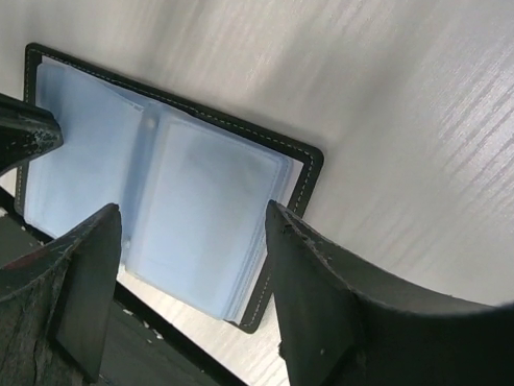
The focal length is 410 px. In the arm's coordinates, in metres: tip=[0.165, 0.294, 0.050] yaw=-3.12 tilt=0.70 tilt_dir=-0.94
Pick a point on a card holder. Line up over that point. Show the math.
Card holder: pixel (185, 167)
Going straight down, the gripper lands at: (228, 180)
Error right in the picture ≈ -0.021 m
Error up in the picture ≈ 0.002 m
Picture right, in the arm's axes = (cos(yaw), sin(yaw)) = (cos(-3.12), sin(-3.12)) = (-1.000, -0.022)
Picture up, in the arm's axes = (-sin(yaw), cos(yaw)) = (0.022, -1.000)
Move = error right × picture right + error up × picture up = -0.021 × (-1.000, -0.022) + 0.002 × (0.022, -1.000) = (0.021, -0.002) m
Target = tip + move = (0.165, 0.294) + (0.021, -0.002) = (0.186, 0.292) m
Distance to move = √(0.021² + (-0.002)²) = 0.021 m
Already lined up (within 0.02 m)? 0.021 ≥ 0.02, so no
